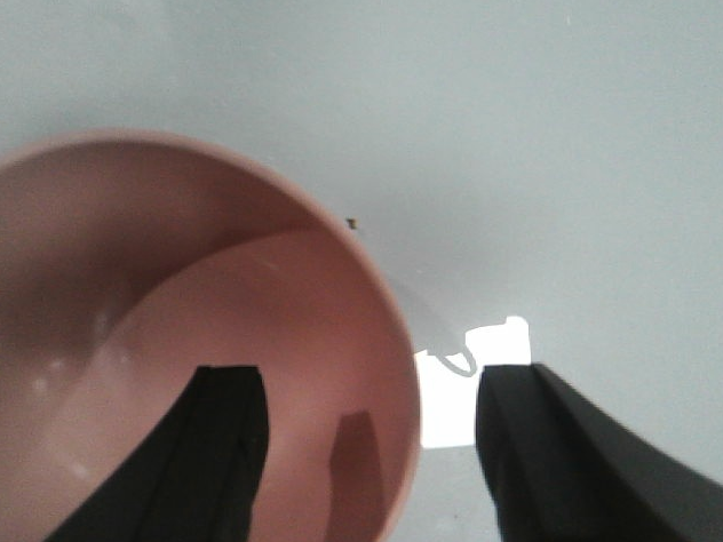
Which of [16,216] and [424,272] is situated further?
[424,272]

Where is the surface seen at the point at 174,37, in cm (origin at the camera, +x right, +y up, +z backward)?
(-6.0, 7.5, -17.9)

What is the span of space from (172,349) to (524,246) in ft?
0.398

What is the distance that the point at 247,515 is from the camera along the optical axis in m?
0.094

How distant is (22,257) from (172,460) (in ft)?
0.339

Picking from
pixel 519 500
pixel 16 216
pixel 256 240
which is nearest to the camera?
pixel 519 500

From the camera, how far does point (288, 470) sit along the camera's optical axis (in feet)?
0.577

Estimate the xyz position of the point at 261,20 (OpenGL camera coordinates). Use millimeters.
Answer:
(-32, 80, -179)

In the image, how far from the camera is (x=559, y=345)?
19.7 cm

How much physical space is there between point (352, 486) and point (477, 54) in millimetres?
139

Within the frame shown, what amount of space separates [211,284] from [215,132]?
5.0 cm

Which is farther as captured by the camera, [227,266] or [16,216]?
[227,266]

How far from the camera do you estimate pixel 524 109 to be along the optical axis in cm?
18.5

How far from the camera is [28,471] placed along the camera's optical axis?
182 millimetres

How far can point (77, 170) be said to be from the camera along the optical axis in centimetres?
13.9

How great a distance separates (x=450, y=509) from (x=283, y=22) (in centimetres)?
17.7

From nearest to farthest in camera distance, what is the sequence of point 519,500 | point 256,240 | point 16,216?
point 519,500, point 16,216, point 256,240

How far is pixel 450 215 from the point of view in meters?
0.190

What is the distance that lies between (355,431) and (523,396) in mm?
79

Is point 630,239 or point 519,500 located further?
point 630,239

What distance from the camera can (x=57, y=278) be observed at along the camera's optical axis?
16.7 centimetres

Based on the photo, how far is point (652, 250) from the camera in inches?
7.57

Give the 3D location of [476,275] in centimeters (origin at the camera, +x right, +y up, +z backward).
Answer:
(3.9, -0.1, -19.4)
